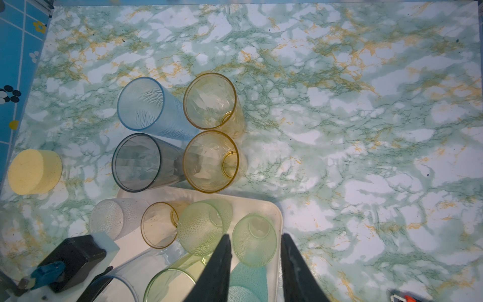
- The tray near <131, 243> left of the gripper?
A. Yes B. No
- A.
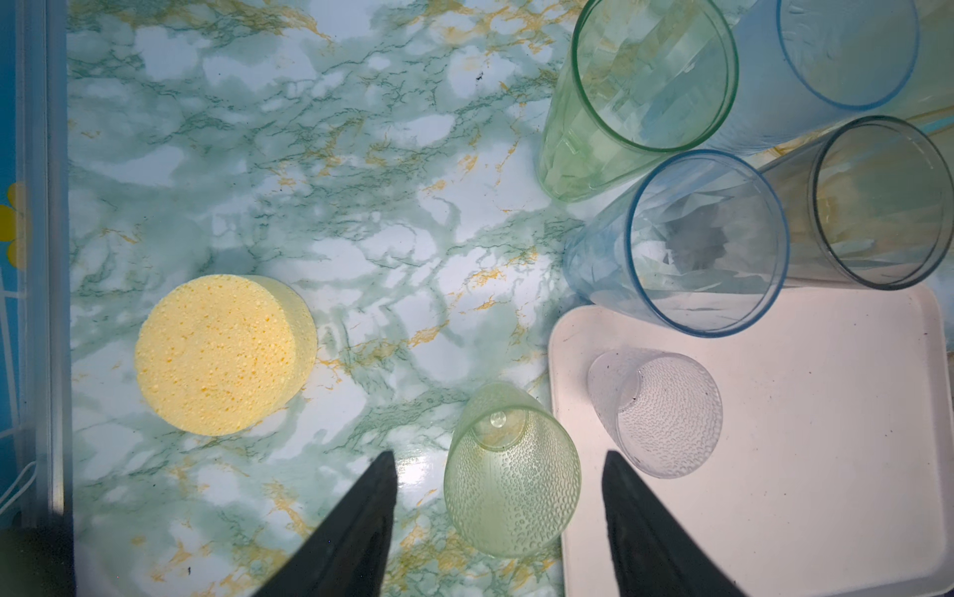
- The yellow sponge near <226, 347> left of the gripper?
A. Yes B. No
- A.
